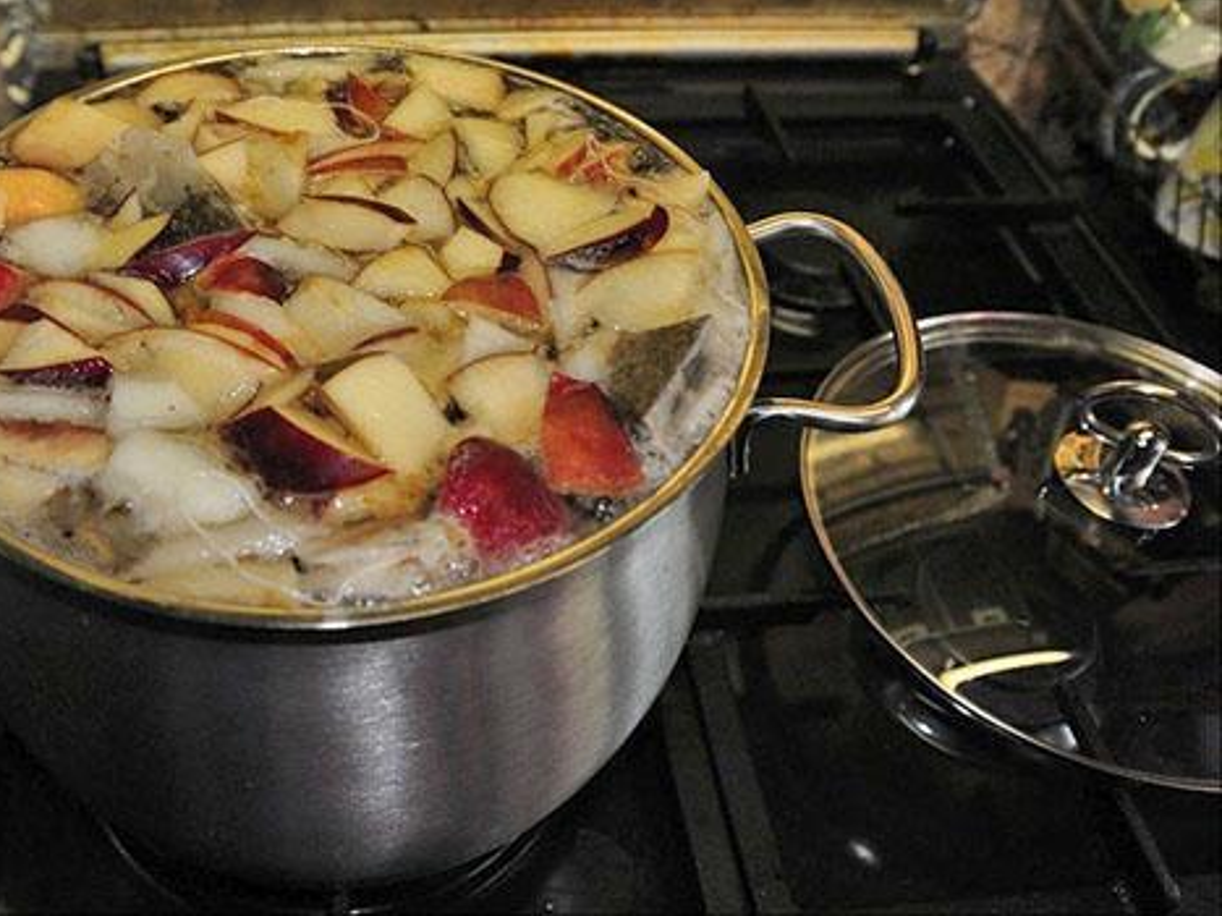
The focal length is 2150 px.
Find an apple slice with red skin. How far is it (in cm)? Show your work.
Pixel: (299, 451)
Opposite edges: (226, 425), (385, 475)
Span in the image = √((385 - 226)² + (475 - 425)²) = 167 px
Real span ≈ 5.1 cm
Depth = focal length × real span / span in the image = 2150 × 5.1 / 167 = 65.7 cm
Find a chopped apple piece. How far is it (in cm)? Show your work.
Pixel: (194, 367)
Opposite edges: (108, 341), (260, 386)
Span in the image = √((260 - 108)² + (386 - 341)²) = 159 px
Real span ≈ 5.1 cm
Depth = focal length × real span / span in the image = 2150 × 5.1 / 159 = 69.0 cm
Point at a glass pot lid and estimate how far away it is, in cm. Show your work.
Pixel: (1040, 535)
Opposite edges: (925, 320), (1202, 786)
Span in the image = √((1202 - 925)² + (786 - 320)²) = 542 px
Real span ≈ 23.0 cm
Depth = focal length × real span / span in the image = 2150 × 23.0 / 542 = 91.2 cm
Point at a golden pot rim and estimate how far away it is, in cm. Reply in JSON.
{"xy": [291, 613], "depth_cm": 61.1}
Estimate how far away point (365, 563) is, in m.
0.632
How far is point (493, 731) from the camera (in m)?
0.672
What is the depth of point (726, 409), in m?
0.678
